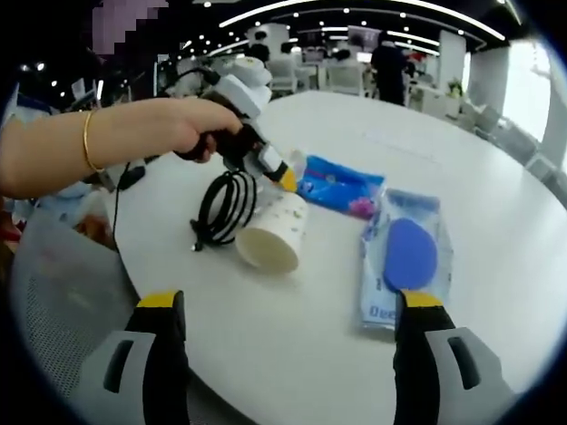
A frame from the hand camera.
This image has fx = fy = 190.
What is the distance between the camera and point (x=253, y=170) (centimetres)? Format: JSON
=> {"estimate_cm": 23.0}
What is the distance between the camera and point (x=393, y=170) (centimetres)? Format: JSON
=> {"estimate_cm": 33.9}
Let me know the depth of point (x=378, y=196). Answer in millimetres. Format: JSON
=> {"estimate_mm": 252}
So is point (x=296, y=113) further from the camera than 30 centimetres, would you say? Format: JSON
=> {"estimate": true}
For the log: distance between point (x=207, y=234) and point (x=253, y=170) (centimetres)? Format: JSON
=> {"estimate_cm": 10.8}
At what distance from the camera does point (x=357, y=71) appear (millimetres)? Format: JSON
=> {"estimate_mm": 1799}
